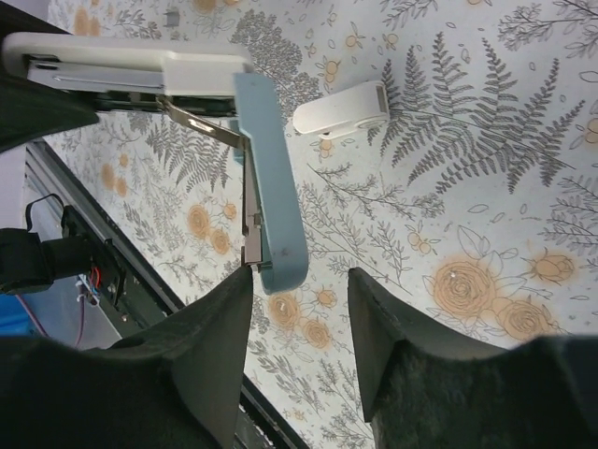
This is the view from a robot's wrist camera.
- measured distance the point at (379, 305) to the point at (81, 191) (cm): 64.1
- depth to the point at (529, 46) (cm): 21.2
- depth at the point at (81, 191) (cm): 60.3
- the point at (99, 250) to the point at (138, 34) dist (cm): 32.1
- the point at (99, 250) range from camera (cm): 56.8
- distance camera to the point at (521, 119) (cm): 21.9
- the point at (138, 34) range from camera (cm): 44.3
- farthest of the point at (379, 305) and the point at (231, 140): point at (231, 140)
